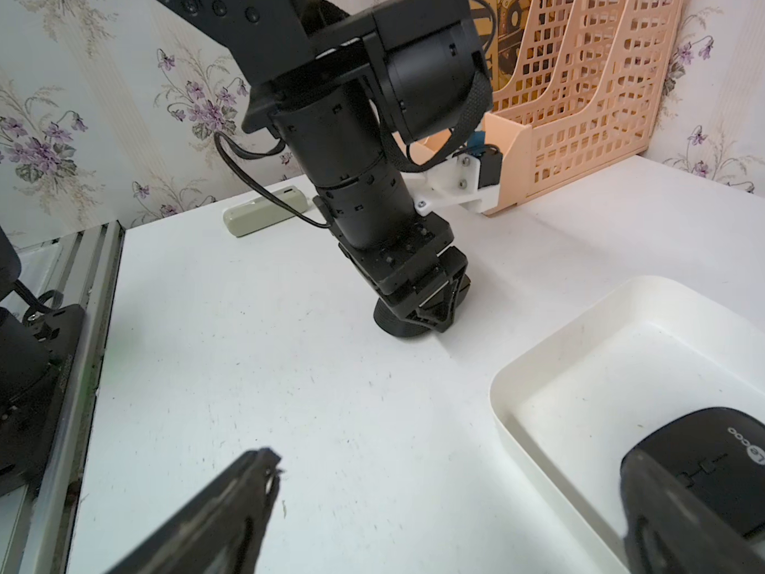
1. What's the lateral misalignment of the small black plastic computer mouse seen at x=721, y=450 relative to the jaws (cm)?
right by 16.0 cm
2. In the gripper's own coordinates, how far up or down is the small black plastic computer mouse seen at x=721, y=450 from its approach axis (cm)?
down by 9.6 cm
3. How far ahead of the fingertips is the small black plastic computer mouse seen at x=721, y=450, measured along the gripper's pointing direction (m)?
~0.081 m
